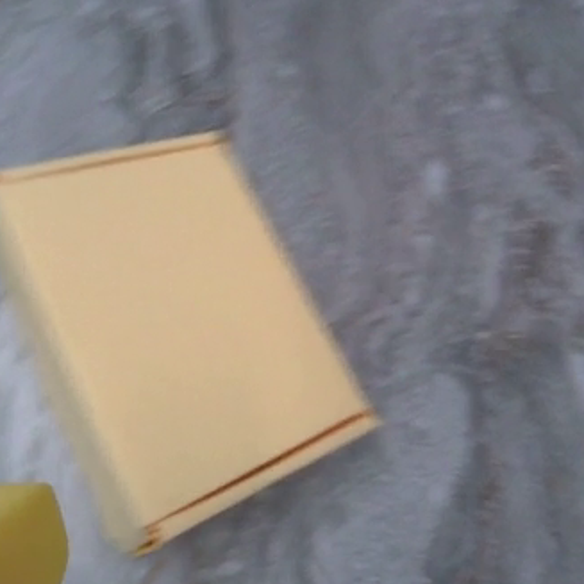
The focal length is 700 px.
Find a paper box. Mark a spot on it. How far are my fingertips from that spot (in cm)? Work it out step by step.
Where the fingertips would meet: at (405, 507), depth ≈ 9.3 cm
Paper box: at (172, 324), depth ≈ 26.8 cm
Forward = object depth - fingertip depth = 26.8 - 9.3 = 17.5 cm
Right of the fingertips ≈ -8.8 cm
Down from the fingertips ≈ -0.4 cm
Straight-line distance = sqrt(forward^2 + right^2 + down^2) = sqrt(17.5^2 + (-8.8)^2 + (-0.4)^2) = 19.6 cm
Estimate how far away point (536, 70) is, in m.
0.581
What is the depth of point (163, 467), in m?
0.241
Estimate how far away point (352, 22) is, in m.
0.489
